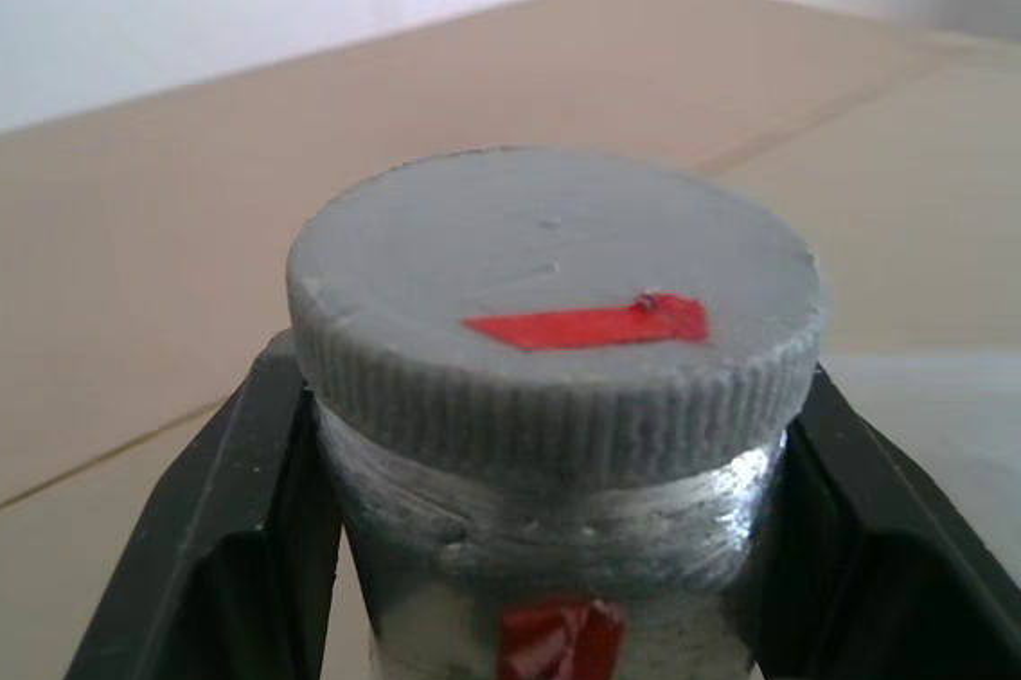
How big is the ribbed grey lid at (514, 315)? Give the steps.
True size ≈ 4.4 cm
Opposite edges: (290, 306), (820, 328)
Apparent size = √((820 - 290)² + (328 - 306)²) = 530 px
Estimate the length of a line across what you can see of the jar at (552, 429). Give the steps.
True size ≈ 4.0 cm
Opposite edges: (320, 434), (785, 424)
Apparent size = √((785 - 320)² + (434 - 424)²) = 465 px
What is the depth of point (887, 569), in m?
0.059
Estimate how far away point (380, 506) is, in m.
0.062
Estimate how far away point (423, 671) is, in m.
0.070
